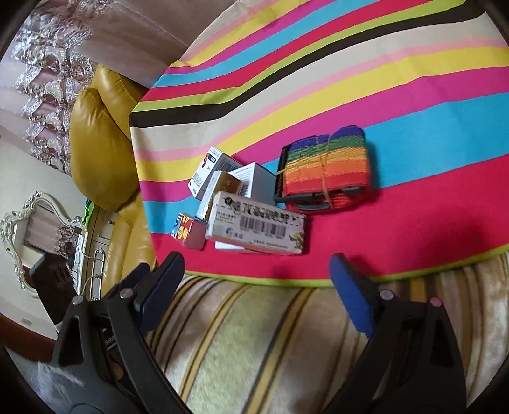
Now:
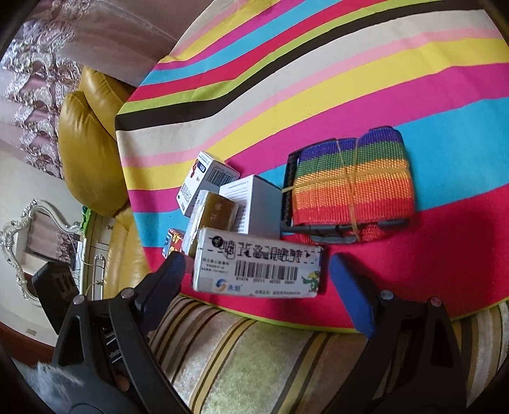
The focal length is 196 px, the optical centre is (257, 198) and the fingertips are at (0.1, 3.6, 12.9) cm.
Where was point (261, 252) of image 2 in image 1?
[259, 212]
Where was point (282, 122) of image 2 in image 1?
[280, 125]
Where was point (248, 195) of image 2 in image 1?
[251, 176]
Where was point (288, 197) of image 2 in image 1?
[280, 177]
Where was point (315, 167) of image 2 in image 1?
[300, 155]
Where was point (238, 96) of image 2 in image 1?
[243, 102]
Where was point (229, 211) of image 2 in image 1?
[235, 187]
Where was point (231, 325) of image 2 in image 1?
[223, 297]
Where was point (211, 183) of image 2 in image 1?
[220, 172]
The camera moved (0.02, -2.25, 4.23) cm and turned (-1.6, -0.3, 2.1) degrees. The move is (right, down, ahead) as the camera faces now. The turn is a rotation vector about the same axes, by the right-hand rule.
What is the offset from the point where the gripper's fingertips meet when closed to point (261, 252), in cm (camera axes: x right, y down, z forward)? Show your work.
Match in image 1: (259, 212)
Lens distortion: small
Without the rotation = (259, 212) rotated by (1.6, 0.3, -2.1) degrees = (260, 206)
Disparity in y = 206 - 252 = -46 px
Pixels from centre = 206 - 198 = 8 px
Depth = (focal length · move down - pixels from centre · move ahead) / disparity = (196 · (-2.25) - 8 · 4.23) / (-46) = (-441 - 33.84) / (-46) = -474.84 / (-46) = 10.3 cm
Right of the camera = (x - centre x) · depth / focal length = (261 - 257) · 10.3 / 196 = 0.2 cm
Down from the camera = (y - centre y) · depth / focal length = (252 - 198) · 10.3 / 196 = 2.8 cm
From the fingertips = (right, down, depth) - fingertips = (0.2, 2.8, 10.3) - (0.1, 3.6, 12.9) = (0.1, -0.8, -2.6) cm
Would the fingertips close on that exact spot? maybe
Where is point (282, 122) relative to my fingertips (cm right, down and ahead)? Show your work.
Match in image 1: (280, 125)
Lens distortion: small
Without the rotation = (280, 125) rotated by (1.6, 0.3, -2.1) degrees = (278, 118)
Disparity in x = 278 - 282 = -4 px, too small to triangulate
Estimated depth ≈ 19.4 cm
Right of the camera ≈ 2.7 cm
Down from the camera ≈ -8.0 cm
From the fingertips = (right, down, depth) - fingertips = (2.7, -8.0, 19.4) - (0.1, 3.6, 12.9) = (2.6, -11.6, 6.5) cm
Would the fingertips close on that exact spot? no
